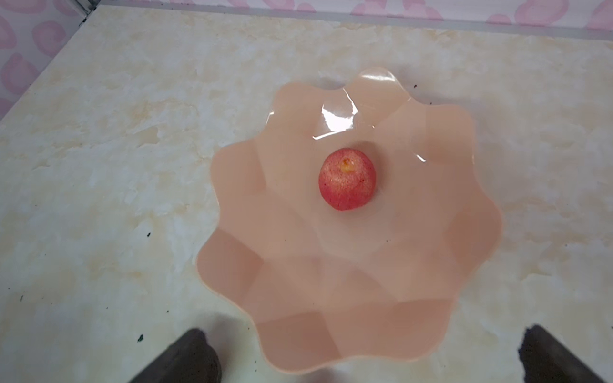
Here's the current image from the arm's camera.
Of the spot at x=84, y=27 and the spot at x=304, y=357, the shallower in depth is the spot at x=304, y=357.
Of the spot at x=564, y=361 and the spot at x=310, y=257, the shallower in depth is the spot at x=564, y=361.
Of the spot at x=361, y=38 and the spot at x=592, y=308, the shallower in depth is the spot at x=592, y=308.
In camera coordinates, the spot at x=36, y=141 has a depth of 511 mm.
Measured point to point, the spot at x=592, y=308 and the spot at x=36, y=141 are 677 mm apart.
Measured in 3D, the distance from the spot at x=84, y=27 to the spot at x=310, y=257 is 580 mm.
